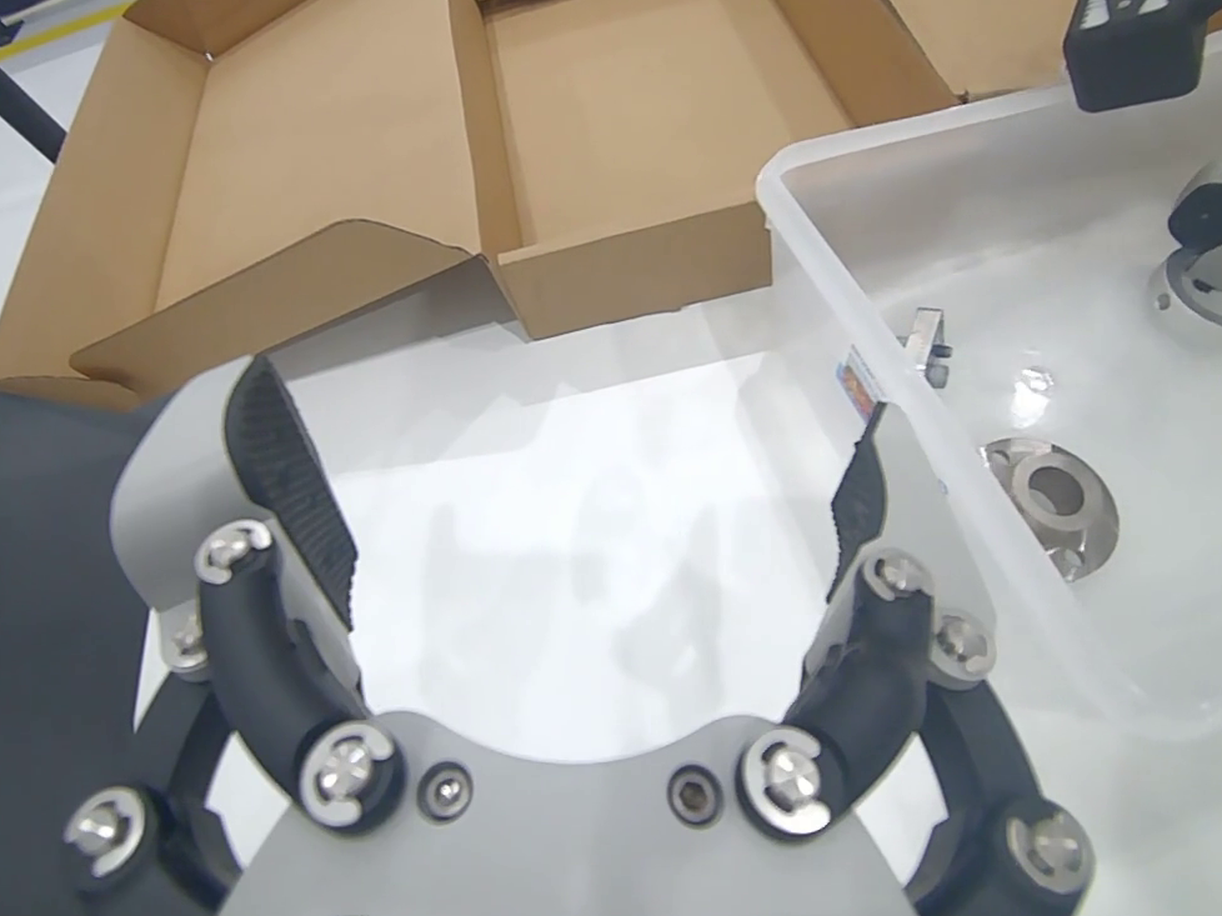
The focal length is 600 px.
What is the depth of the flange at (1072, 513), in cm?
20.7
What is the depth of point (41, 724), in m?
0.374
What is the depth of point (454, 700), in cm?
23.2
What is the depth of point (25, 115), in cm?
38.9
